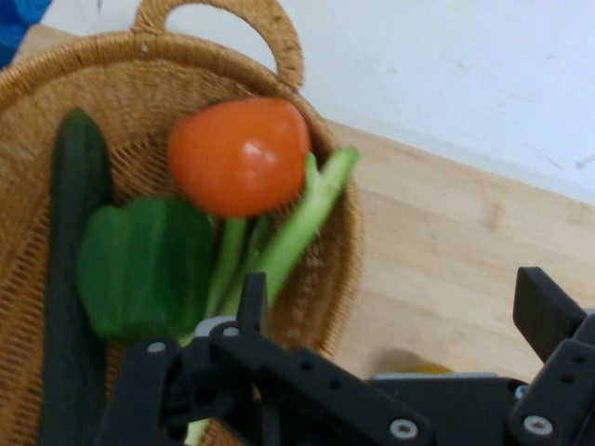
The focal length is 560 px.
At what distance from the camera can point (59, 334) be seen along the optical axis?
316mm

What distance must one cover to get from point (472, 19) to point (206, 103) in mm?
238

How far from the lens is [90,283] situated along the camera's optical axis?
1.032 ft

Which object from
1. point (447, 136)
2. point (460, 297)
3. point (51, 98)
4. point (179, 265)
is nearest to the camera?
point (179, 265)

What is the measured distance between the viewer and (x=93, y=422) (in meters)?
0.307

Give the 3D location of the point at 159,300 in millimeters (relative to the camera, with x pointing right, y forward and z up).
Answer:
(-75, 303, -42)

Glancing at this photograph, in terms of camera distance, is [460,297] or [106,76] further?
[460,297]

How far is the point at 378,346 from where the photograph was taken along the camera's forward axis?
397mm

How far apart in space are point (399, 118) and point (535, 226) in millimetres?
132

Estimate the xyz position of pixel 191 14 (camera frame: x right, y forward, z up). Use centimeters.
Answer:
(-8.4, 44.9, 16.5)

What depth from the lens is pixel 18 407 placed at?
0.364 metres

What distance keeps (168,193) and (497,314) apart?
252 mm

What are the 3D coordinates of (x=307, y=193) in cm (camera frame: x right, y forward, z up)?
(0.5, 32.9, 1.7)

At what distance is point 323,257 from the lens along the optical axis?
1.224 feet

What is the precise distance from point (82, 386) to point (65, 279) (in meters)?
0.062

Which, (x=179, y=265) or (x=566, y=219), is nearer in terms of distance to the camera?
(x=179, y=265)

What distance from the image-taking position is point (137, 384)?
0.377ft

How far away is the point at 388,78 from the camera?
454mm

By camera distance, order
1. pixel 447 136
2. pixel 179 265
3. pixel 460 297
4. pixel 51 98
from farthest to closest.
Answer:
pixel 447 136 > pixel 460 297 > pixel 51 98 > pixel 179 265

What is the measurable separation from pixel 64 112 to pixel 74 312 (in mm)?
140

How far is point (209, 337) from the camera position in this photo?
0.439ft

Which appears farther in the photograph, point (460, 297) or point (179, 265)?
point (460, 297)
